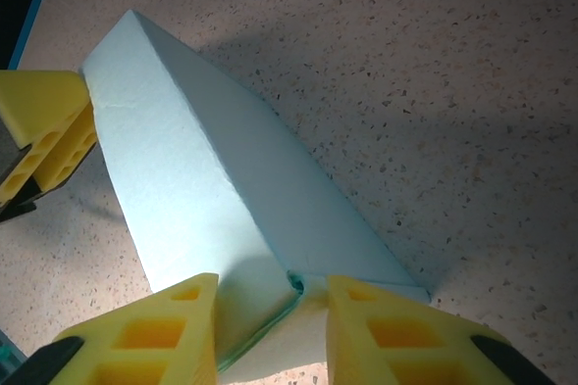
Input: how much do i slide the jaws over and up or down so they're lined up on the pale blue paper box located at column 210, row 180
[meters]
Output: Left: 0.018 m / up: 0.018 m.
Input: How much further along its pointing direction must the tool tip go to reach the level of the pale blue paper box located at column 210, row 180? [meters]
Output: 0.025 m.
